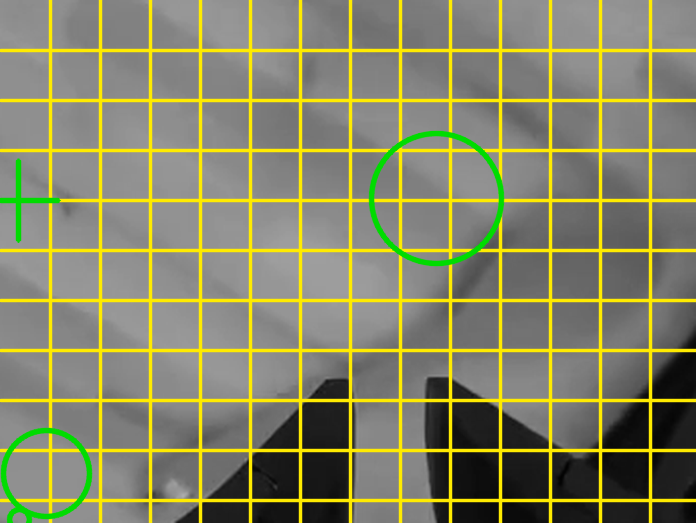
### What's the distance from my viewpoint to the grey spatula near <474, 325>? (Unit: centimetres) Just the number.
28.0

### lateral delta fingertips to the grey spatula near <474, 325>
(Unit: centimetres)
4.7 right

